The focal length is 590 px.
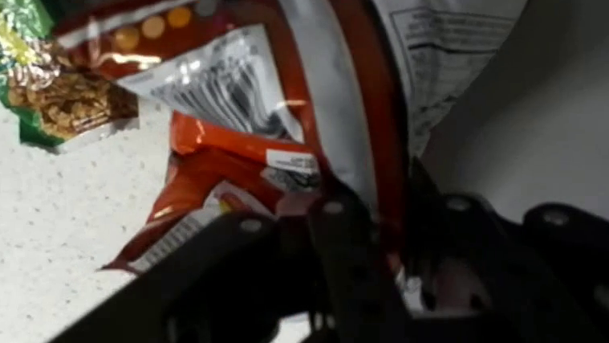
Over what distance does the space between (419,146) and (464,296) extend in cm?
4.4

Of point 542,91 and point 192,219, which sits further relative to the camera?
point 542,91

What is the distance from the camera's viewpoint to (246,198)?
15.2 centimetres

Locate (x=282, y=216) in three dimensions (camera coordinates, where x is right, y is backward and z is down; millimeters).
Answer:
(-5, -138, 10)

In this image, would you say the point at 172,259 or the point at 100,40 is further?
the point at 100,40

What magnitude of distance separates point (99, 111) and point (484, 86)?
0.434 feet

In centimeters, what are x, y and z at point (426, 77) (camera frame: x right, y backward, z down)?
(2.9, -14.1, -2.2)

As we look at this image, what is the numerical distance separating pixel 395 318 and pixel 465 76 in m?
0.08

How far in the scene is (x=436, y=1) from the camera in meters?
0.14

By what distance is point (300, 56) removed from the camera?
0.13m

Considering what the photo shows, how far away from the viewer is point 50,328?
0.941ft

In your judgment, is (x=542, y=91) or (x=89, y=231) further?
(x=89, y=231)

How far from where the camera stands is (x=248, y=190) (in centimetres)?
15.3

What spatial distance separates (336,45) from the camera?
13.3cm

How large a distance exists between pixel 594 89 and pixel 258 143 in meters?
0.12

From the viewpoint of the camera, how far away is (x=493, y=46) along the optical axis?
6.10 inches

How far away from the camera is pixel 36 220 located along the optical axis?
250 mm

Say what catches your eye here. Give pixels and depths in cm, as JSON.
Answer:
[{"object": "bag", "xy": [329, 61], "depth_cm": 13.2}]
